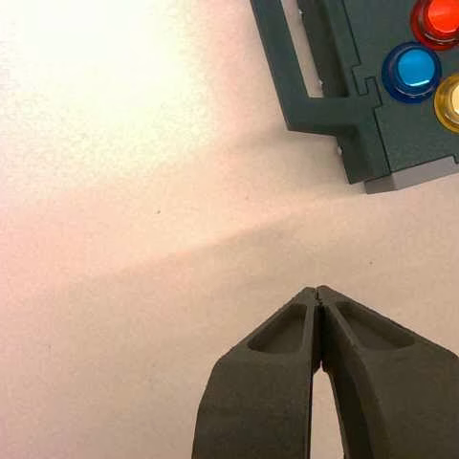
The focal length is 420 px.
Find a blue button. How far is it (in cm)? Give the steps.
Location: (413, 71)
Edges: (398, 100), (424, 47)
Apparent span = sqrt((424 - 398)^2 + (100 - 47)^2) = 59 px
Real span: about 3.0 cm
Depth = focal length * real span / apparent span = 420 * 3.0 / 59 = 21.4 cm
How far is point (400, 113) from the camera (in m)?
0.226
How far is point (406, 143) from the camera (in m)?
0.227
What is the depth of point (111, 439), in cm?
31.8
